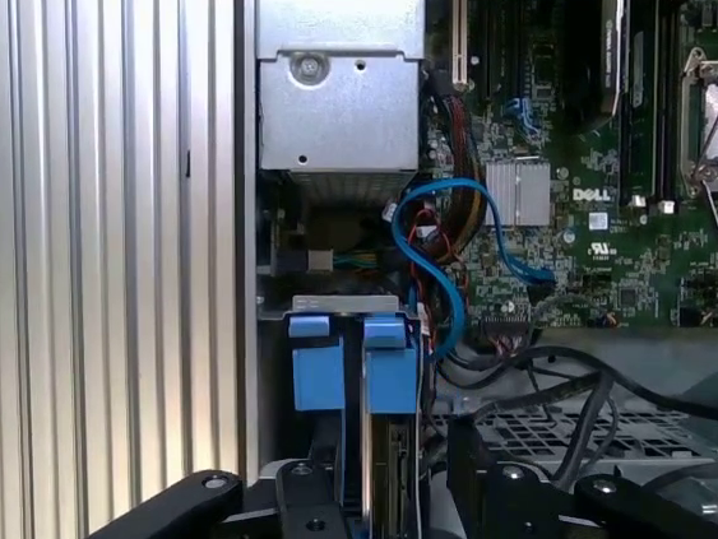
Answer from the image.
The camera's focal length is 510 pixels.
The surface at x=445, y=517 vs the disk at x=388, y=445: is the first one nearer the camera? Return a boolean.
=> False
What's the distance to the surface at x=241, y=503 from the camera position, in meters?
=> ~0.107 meters.
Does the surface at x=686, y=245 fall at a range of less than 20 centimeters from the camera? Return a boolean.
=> False
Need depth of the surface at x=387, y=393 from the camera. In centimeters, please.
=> ~21.1 centimeters.
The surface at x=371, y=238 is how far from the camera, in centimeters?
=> ~34.1 centimeters.
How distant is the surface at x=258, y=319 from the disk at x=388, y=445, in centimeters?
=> ~7.9 centimeters.
